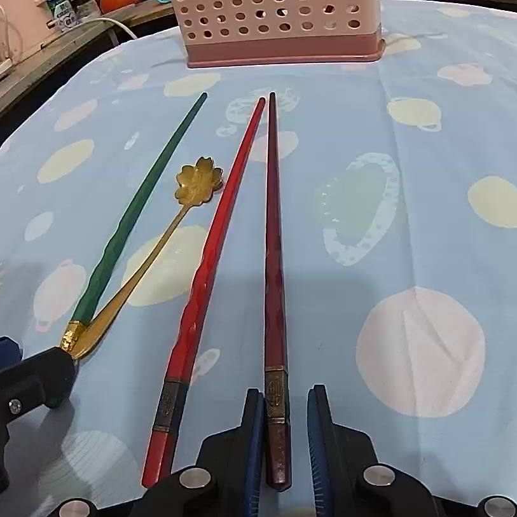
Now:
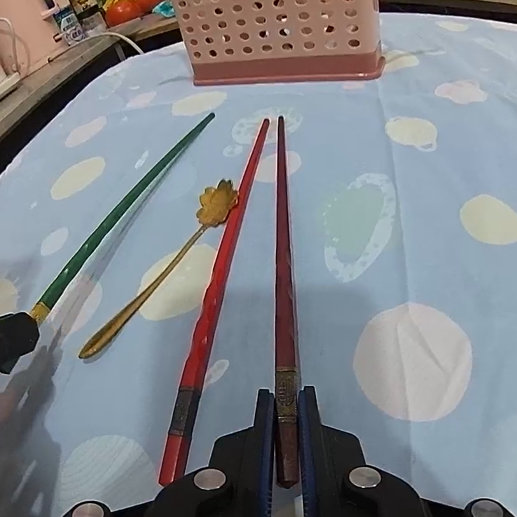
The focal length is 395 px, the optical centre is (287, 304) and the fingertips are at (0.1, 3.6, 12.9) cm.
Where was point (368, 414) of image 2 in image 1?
[373, 409]
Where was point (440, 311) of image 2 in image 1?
[450, 296]
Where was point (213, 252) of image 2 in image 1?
[203, 234]
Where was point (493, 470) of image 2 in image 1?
[509, 468]
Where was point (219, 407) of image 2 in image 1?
[208, 400]
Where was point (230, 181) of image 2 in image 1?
[210, 159]
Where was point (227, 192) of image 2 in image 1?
[208, 170]
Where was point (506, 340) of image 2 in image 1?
out of view
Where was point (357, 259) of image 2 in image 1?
[358, 242]
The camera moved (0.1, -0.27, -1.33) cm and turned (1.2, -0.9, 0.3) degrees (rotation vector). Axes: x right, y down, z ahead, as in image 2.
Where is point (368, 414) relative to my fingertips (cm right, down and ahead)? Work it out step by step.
In image 1: (373, 409)
Lens distortion: small
Corrected for the turn = (373, 409) rotated by (-1.2, 0.9, -0.3) degrees = (381, 418)
Shift in x = 381 - 368 = 13 px
Pixels from centre = 381 - 287 = 94 px
Depth = (focal length × move right - pixels from centre × move ahead) / shift = (395 × 0.1 - 94 × (-1.33)) / 13 = (39.5 - (-125.02)) / 13 = 164.52 / 13 = 12.7 cm
Right of the camera = (x - centre x) × depth / focal length = (368 - 287) × 12.7 / 395 = 2.6 cm
Down from the camera = (y - centre y) × depth / focal length = (414 - 304) × 12.7 / 395 = 3.5 cm
From the fingertips = (right, down, depth) - fingertips = (2.6, 3.5, 12.7) - (0.1, 3.6, 12.9) = (2.5, -0.1, -0.2) cm
Is that point where the fingertips would close? maybe
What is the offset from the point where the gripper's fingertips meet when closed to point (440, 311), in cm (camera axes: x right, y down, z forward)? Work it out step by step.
In image 1: (450, 296)
Lens distortion: too large to triangulate
Depth by eye ≈ 15.1 cm
Right of the camera ≈ 6.2 cm
Down from the camera ≈ 0.3 cm
From the fingertips = (right, down, depth) - fingertips = (6.2, 0.3, 15.1) - (0.1, 3.6, 12.9) = (6.1, -3.3, 2.2) cm
Is that point where the fingertips would close? no
